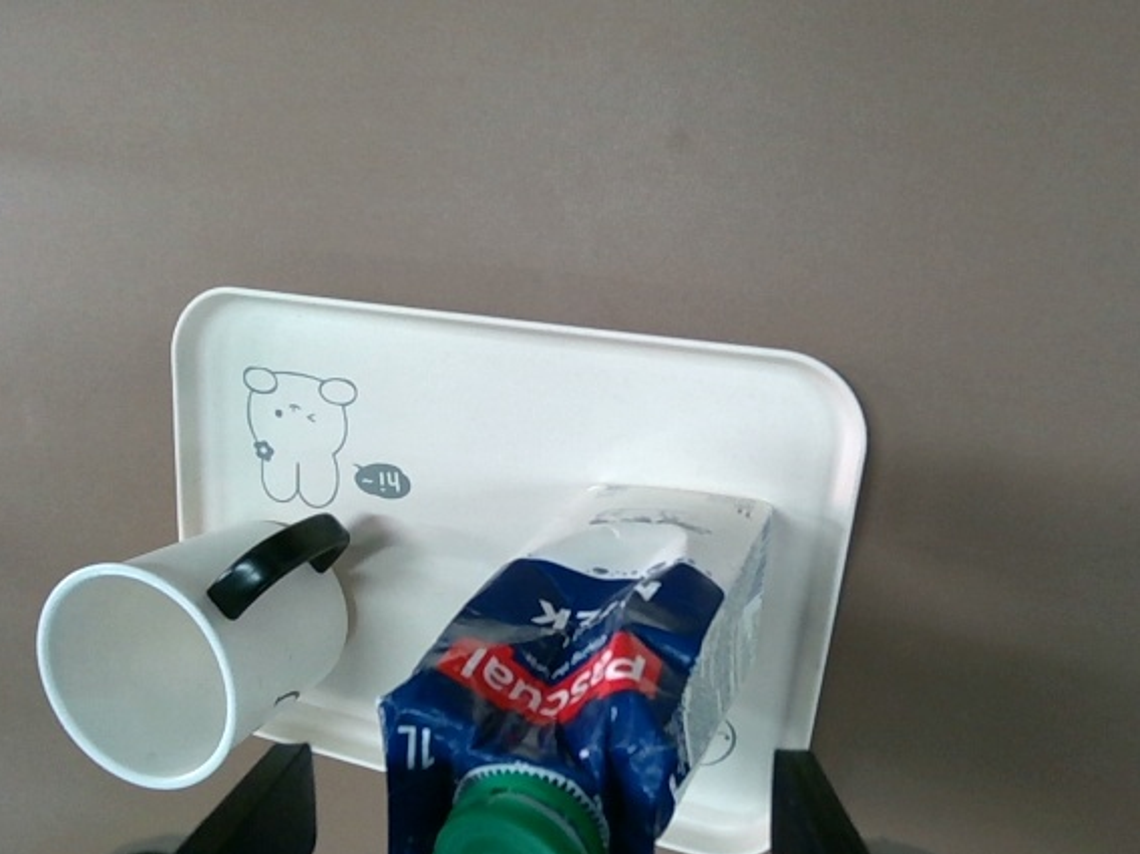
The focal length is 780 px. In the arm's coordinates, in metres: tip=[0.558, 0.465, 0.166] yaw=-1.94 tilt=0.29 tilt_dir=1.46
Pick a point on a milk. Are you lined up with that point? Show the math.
Milk: pixel (598, 704)
Where the gripper would land: (550, 768)
Error right in the image ~ 0.012 m
Error up in the image ~ 0.021 m
Image right, in the arm's axes = (cos(yaw), sin(yaw)) = (cos(-1.94), sin(-1.94)) = (-0.361, -0.933)
Image up, in the arm's axes = (-sin(yaw), cos(yaw)) = (0.933, -0.361)
Move = error right * image right + error up * image up = 0.012 * (-0.361, -0.933) + 0.021 * (0.933, -0.361) = (0.015, -0.019) m
New position = tip + move = (0.558, 0.465) + (0.015, -0.019) = (0.573, 0.446) m
Length of the move = sqrt(0.015**2 + (-0.019)**2) = 0.024 m
Lined up (within 0.02 m)? 0.024 >= 0.02, so no
